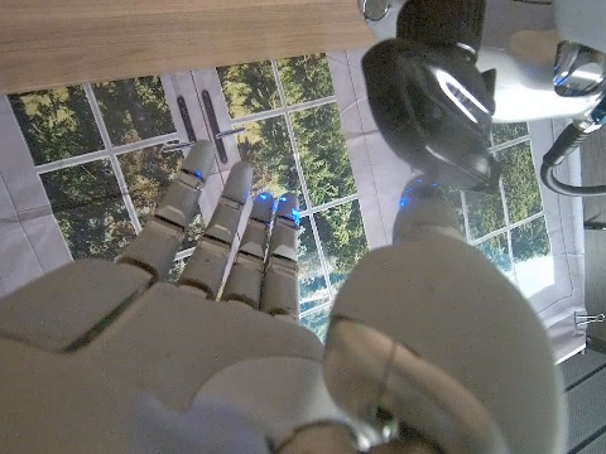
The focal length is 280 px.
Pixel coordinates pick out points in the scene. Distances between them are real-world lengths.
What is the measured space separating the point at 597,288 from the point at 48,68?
100.69 inches

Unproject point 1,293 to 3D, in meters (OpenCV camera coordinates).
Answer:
(-0.497, 0.101, 0.428)

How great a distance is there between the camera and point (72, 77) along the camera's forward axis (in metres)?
0.414

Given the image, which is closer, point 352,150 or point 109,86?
point 109,86

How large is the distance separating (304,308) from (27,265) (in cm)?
50.4

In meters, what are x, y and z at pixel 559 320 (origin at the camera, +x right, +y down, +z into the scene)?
(0.737, 0.253, 0.863)

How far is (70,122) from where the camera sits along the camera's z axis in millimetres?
445

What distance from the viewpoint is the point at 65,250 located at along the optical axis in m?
0.454

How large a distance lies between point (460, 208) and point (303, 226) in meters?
0.410

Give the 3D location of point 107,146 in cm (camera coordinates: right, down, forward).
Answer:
(-33.5, -12.7, 46.6)

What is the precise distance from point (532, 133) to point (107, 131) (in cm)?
99.1

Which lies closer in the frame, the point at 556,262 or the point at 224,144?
the point at 224,144

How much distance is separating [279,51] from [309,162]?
0.194 metres

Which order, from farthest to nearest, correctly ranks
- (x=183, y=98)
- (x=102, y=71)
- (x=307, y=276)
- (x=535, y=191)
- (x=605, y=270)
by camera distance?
(x=605, y=270) → (x=535, y=191) → (x=307, y=276) → (x=183, y=98) → (x=102, y=71)

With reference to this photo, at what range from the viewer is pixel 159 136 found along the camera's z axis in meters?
0.492

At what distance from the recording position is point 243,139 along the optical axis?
1.784 feet

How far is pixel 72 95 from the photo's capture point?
443mm

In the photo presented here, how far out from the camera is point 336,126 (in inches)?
23.99

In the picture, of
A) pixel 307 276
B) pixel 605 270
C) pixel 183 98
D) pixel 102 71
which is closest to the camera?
pixel 102 71

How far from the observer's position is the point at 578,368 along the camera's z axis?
1.697 m

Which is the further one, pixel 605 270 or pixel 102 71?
pixel 605 270

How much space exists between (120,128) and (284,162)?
29.7cm

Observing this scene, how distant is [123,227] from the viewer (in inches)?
18.96
